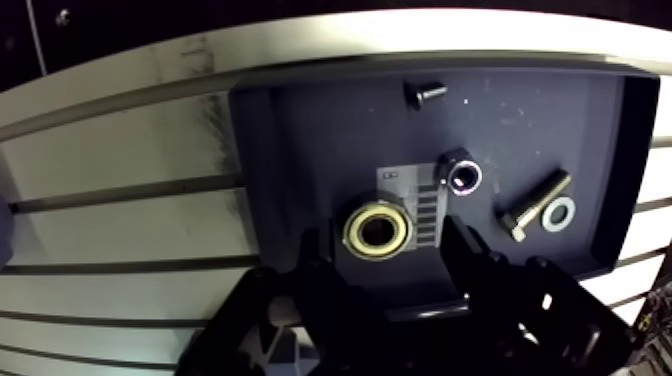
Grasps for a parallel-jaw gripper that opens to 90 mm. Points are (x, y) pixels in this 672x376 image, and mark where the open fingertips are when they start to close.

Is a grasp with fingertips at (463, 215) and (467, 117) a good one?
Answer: Yes

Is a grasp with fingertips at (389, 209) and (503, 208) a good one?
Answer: No

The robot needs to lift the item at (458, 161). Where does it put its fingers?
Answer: [[423, 198], [488, 142]]

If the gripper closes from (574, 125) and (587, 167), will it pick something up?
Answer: No

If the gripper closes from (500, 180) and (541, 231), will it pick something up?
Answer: Yes

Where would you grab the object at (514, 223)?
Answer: [[526, 180], [542, 218]]

